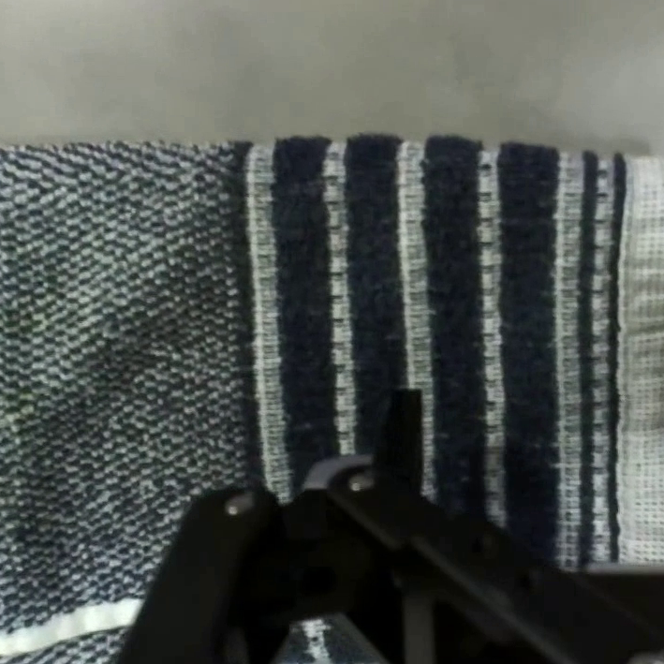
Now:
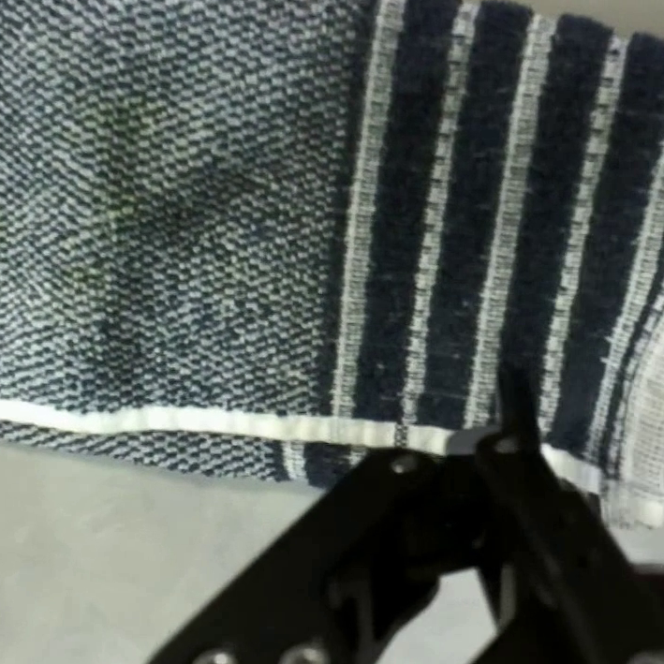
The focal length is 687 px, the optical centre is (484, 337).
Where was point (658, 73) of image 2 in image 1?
moved
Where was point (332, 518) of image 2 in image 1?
on the gripper
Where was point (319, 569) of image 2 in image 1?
on the gripper
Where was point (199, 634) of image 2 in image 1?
on the gripper
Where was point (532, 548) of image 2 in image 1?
on the gripper
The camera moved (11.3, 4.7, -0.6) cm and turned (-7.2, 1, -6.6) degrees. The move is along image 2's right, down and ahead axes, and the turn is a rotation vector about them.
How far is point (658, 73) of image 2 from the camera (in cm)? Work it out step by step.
In image 1: it moved, so can't triangulate
Estimated depth ≈ 16.8 cm
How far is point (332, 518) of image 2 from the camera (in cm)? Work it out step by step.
In image 1: it moves with the camera, so can't triangulate
Estimated depth ≈ 10.4 cm
